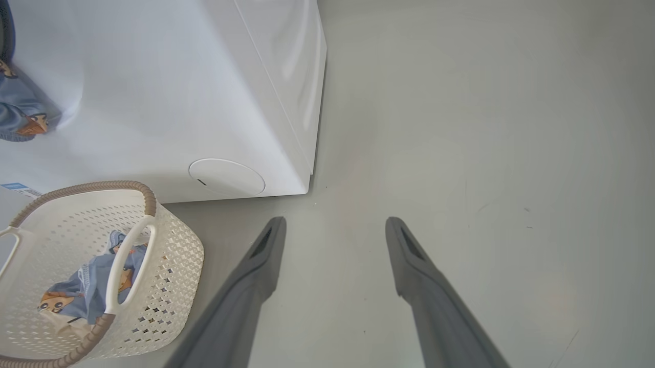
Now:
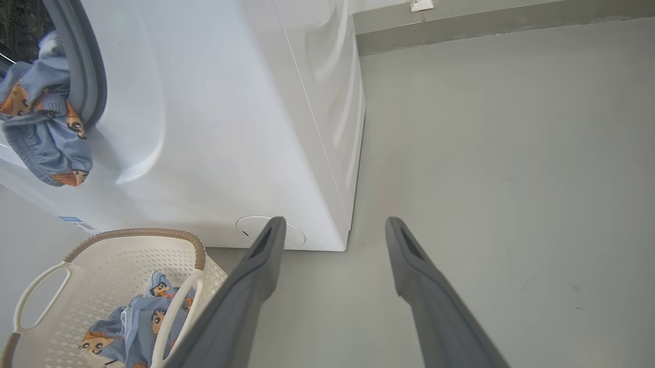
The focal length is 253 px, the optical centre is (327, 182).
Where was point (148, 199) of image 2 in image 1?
[88, 150]
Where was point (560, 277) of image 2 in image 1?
[511, 200]
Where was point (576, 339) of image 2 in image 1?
[525, 254]
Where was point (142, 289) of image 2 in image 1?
[104, 252]
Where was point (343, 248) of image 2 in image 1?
[304, 191]
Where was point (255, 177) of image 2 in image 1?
[195, 109]
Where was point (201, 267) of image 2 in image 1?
[152, 212]
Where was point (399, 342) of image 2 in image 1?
[361, 271]
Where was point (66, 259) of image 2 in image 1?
[13, 224]
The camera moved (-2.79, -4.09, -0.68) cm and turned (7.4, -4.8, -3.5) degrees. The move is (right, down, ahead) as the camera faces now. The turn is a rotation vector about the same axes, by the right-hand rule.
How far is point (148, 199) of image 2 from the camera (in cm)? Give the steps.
Match in image 1: (88, 150)
Lens distortion: too large to triangulate
Depth by eye ≈ 35.3 cm
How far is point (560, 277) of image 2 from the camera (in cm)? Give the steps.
Match in image 1: (511, 200)
Lens distortion: too large to triangulate
Depth by eye ≈ 31.3 cm
